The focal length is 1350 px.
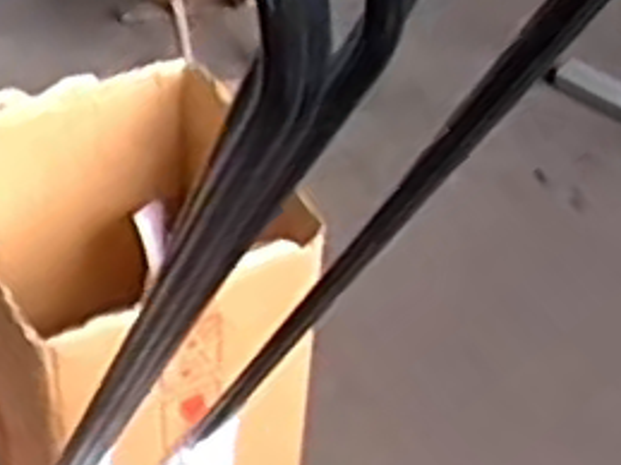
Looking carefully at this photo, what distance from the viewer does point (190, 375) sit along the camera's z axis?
1258mm

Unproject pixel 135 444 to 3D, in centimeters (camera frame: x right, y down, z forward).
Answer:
(-16.8, 20.3, 128.1)

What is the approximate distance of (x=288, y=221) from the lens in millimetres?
1240

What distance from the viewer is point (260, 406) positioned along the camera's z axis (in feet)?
4.850

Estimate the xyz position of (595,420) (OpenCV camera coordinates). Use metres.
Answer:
(0.355, 0.234, 1.685)

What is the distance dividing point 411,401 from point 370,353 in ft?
0.290

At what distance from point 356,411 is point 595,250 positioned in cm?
55.9

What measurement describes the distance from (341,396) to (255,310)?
51.6cm

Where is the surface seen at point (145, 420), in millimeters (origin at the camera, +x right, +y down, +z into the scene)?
(-157, 179, 1273)

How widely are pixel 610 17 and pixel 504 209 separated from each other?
0.361 meters

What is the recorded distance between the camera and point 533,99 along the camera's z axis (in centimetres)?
212.0

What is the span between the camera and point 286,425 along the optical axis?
149.8 centimetres

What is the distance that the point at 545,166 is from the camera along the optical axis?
2.089m

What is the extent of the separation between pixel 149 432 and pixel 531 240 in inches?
37.48

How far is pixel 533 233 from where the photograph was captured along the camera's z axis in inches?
81.60

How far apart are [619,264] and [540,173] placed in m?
0.185

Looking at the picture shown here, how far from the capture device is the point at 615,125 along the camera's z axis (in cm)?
215.3

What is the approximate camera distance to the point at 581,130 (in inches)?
84.58
